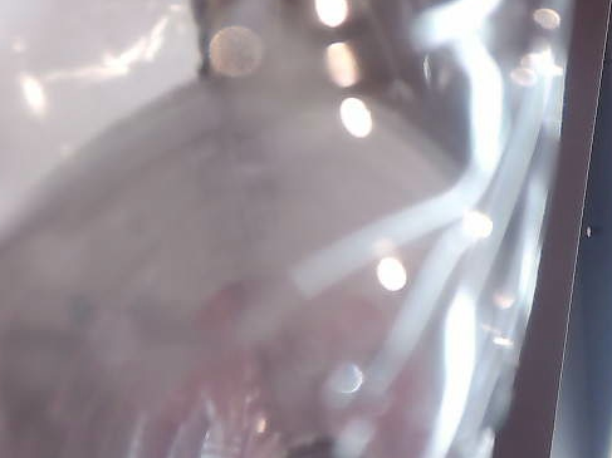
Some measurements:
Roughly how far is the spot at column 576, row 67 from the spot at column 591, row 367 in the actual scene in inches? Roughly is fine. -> 132 in.
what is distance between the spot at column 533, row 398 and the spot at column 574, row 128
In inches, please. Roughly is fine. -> 11 in.
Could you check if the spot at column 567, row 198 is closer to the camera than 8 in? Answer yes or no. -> No.
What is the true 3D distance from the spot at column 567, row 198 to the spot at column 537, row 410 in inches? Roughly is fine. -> 9 in.
